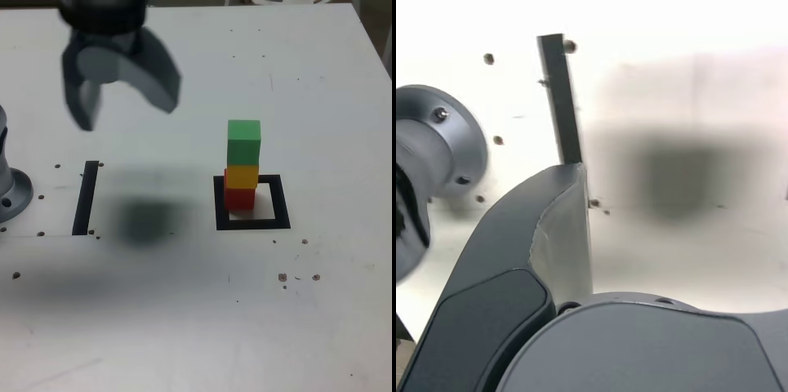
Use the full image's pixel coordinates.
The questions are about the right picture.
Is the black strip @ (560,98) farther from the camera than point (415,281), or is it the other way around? My answer is point (415,281).
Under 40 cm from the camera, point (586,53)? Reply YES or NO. YES.
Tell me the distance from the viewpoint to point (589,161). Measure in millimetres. About 277 mm from the camera.
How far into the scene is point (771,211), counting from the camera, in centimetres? The camera is 28.1 cm from point (771,211).
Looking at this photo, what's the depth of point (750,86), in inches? The camera is 9.0 in from point (750,86).
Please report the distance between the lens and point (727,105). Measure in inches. 9.4 in, roughly.
